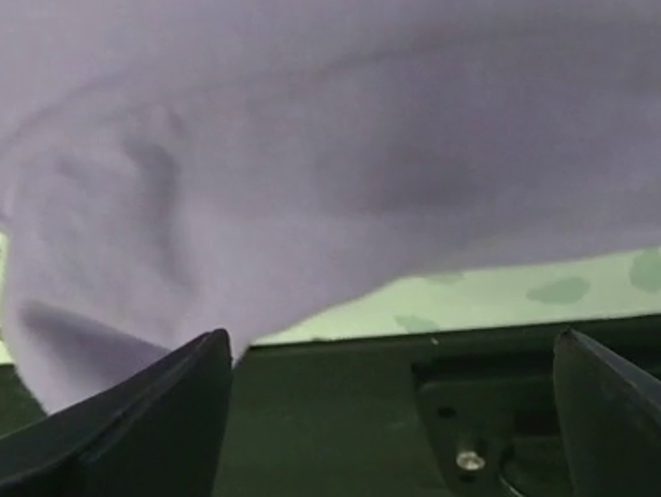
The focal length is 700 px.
depth of the purple cloth located at x=350, y=73
[A] 12.6 in
[B] 3.2 in
[C] 6.4 in
C

depth of the spot at pixel x=251, y=142
[A] 3.5 in
[B] 7.1 in
B

depth of the spot at pixel x=292, y=450
[A] 7.3 in
[B] 5.0 in
[C] 3.4 in
[D] 10.6 in
D

depth of the spot at pixel x=359, y=230
[A] 3.8 in
[B] 7.6 in
B

depth of the spot at pixel x=573, y=227
[A] 7.0 in
[B] 33.5 in
[C] 73.2 in
[D] 15.3 in
A

depth of the spot at pixel x=220, y=117
[A] 4.4 in
[B] 7.0 in
B

How far is the purple cloth located at x=350, y=73 located from the spot at pixel x=587, y=333?
[A] 1.9 in
[B] 2.8 in
[C] 4.1 in
[D] 1.3 in
C

